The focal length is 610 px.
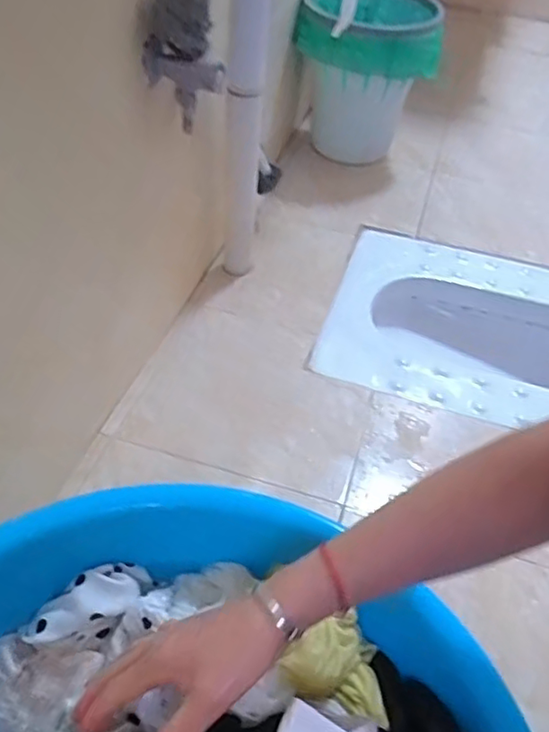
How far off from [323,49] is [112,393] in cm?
71.9

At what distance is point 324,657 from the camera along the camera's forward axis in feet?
1.438

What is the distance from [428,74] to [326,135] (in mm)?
231

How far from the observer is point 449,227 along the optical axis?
1.311 meters

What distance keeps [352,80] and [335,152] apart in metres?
0.185

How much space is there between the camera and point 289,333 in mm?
935

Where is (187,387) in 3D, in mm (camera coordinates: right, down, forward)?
(-116, 29, 815)

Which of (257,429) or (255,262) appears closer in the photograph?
(257,429)

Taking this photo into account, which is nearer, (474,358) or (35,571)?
(35,571)

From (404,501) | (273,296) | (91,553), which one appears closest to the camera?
(404,501)

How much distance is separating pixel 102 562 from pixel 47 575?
4.5cm

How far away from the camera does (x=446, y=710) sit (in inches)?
16.86

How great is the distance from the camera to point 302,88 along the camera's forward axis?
3.912 ft

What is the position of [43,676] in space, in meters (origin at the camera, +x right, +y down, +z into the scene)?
(-0.187, 0.252, 0.474)

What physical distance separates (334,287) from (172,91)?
0.446 meters

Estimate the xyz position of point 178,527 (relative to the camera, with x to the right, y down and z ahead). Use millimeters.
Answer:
(-81, 138, 506)

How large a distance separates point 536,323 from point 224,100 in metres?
0.628

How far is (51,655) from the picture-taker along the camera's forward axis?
1.577 feet

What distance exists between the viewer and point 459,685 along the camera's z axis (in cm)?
42.9

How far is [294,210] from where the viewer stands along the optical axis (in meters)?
1.146

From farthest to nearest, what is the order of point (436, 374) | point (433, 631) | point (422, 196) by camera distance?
point (422, 196), point (436, 374), point (433, 631)

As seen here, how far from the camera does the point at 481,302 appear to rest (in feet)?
3.498

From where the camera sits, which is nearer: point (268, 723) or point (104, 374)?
point (268, 723)
